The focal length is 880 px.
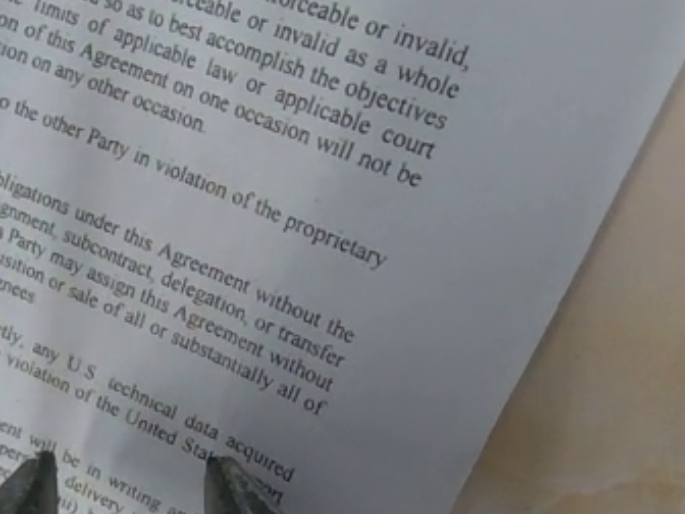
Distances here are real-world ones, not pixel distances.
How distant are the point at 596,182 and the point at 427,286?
0.083ft

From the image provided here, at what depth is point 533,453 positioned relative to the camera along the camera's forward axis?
0.13 metres

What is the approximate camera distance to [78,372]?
15.0 cm

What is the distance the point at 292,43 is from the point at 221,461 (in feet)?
0.21

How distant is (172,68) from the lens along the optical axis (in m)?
0.14

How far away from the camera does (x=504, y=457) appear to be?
130 mm

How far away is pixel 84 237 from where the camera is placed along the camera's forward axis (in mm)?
147

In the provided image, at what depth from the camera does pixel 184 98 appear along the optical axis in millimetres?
140

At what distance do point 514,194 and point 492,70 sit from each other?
0.055 ft

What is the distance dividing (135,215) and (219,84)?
0.03 m

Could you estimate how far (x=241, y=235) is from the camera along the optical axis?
139 mm

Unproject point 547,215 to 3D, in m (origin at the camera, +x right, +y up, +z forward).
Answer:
(0.026, 0.005, 0.126)

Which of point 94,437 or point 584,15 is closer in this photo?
point 584,15

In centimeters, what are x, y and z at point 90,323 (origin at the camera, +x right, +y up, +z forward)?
(-4.4, -1.1, 14.8)

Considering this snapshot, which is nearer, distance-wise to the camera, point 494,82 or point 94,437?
point 494,82

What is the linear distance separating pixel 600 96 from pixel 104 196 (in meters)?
0.07

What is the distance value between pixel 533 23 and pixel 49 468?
93mm

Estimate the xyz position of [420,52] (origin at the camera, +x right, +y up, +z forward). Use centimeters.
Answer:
(1.0, 2.8, 12.9)

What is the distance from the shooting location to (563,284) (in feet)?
0.41

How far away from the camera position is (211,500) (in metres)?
0.14
